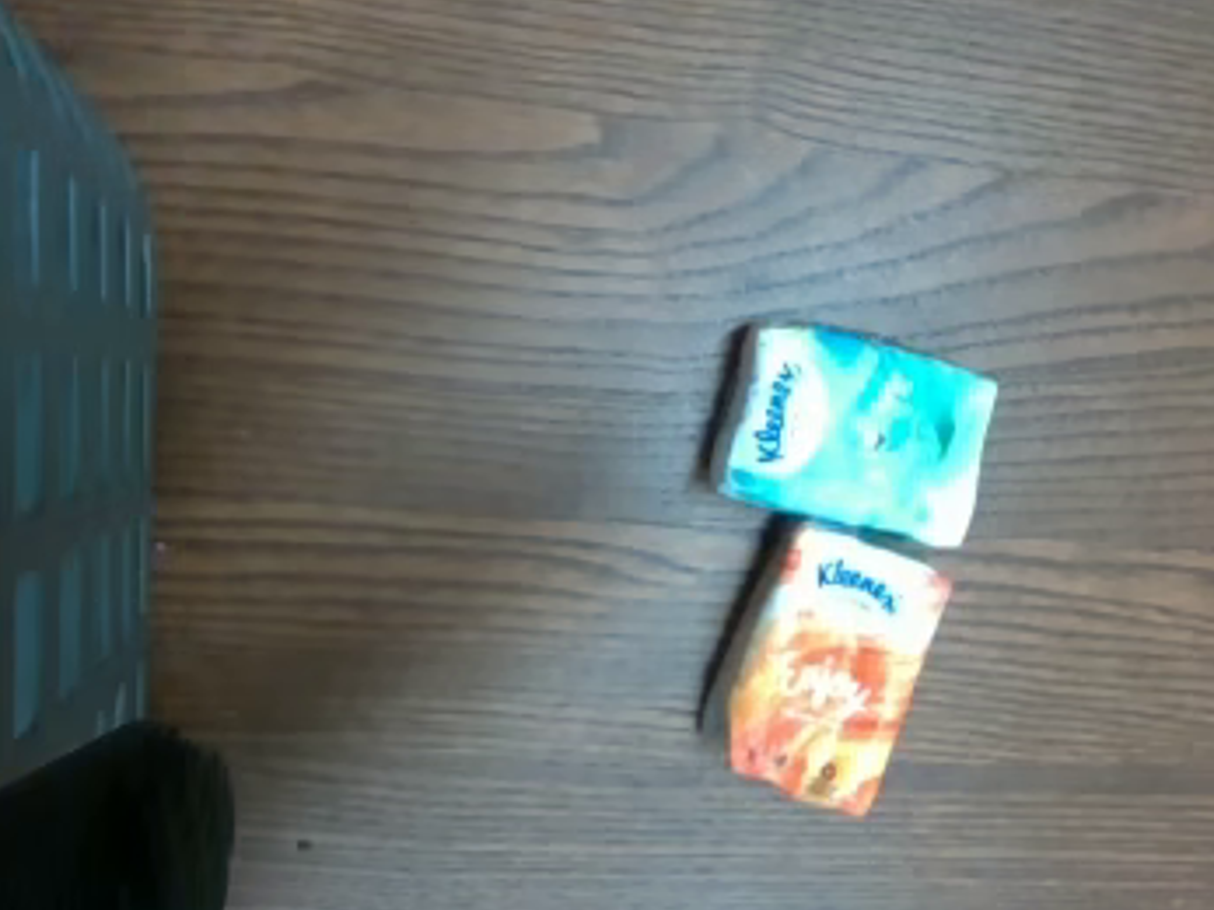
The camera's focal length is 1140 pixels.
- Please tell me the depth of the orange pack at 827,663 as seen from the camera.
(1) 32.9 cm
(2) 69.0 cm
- (1) 32.9 cm
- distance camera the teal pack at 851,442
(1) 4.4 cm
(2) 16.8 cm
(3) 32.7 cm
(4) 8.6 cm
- (3) 32.7 cm
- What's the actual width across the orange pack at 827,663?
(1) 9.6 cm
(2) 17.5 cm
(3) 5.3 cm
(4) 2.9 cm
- (3) 5.3 cm
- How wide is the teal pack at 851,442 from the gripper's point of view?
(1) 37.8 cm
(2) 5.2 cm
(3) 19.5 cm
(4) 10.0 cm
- (2) 5.2 cm
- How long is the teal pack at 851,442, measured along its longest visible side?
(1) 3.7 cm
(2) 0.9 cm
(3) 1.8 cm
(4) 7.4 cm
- (4) 7.4 cm
